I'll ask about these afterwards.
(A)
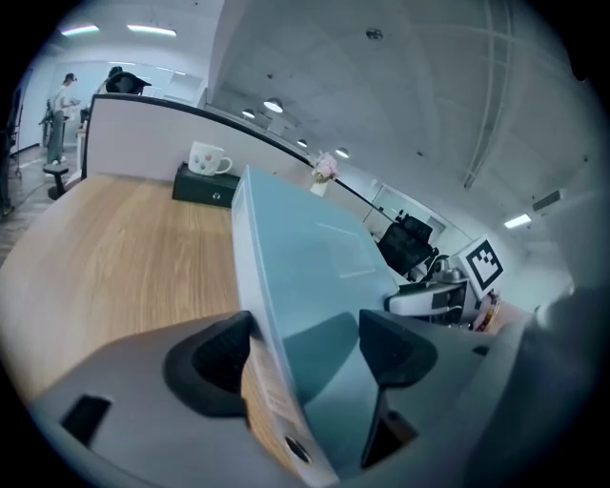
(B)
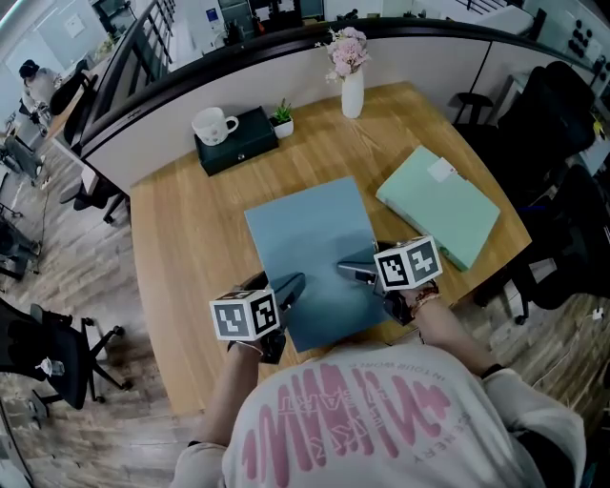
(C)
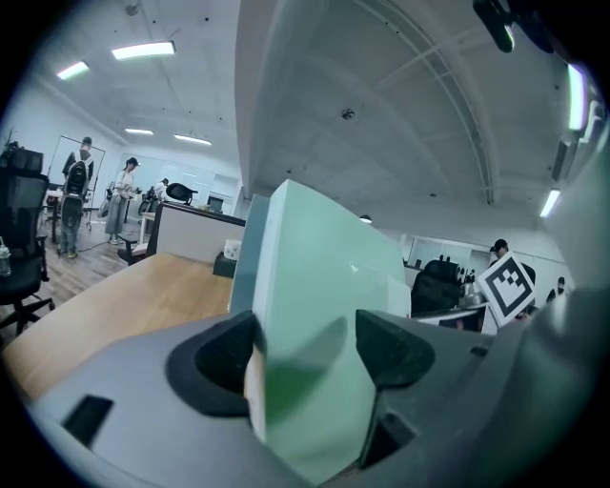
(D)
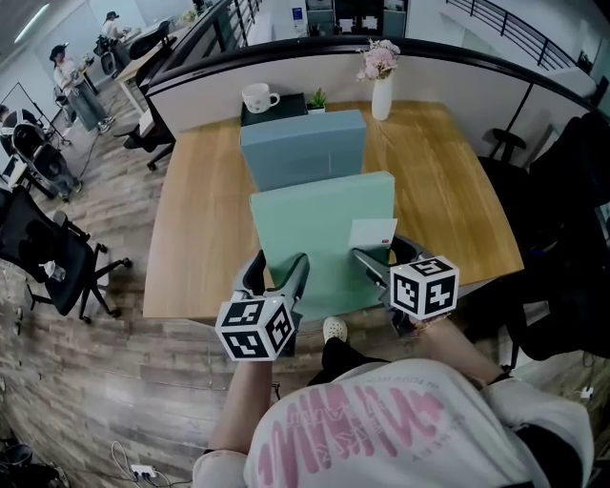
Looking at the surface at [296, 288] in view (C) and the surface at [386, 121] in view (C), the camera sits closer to the surface at [296, 288] in view (C).
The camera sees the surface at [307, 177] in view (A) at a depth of 0.671 m.
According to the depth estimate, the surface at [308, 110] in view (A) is 3.718 m from the camera.
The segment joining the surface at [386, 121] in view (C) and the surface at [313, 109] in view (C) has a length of 1.420 m.
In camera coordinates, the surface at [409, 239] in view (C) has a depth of 5.099 m.
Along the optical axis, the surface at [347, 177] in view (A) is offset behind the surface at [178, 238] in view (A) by 5.141 m.
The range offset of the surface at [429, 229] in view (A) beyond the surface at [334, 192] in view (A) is 0.238 m.
